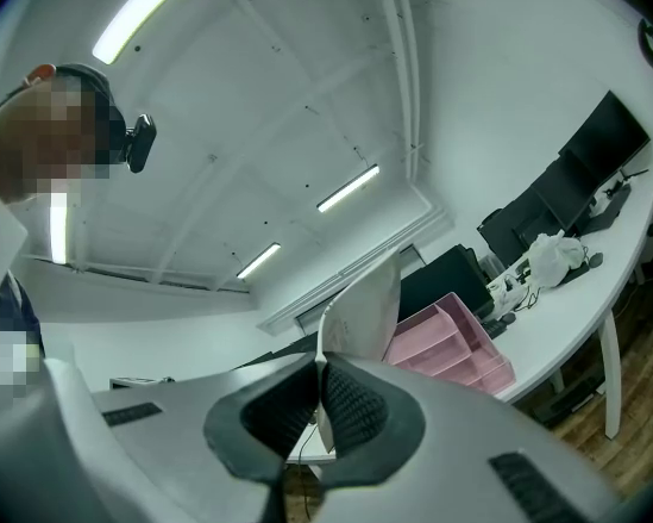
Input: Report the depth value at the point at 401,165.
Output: About 330.0 cm.
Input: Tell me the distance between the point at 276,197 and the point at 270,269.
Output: ~208.6 cm
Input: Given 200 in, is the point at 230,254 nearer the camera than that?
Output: Yes
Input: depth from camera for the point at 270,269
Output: Depth: 438.5 cm.
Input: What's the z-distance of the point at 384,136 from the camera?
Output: Somewhere near 265.0 cm.
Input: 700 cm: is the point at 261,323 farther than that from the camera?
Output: No
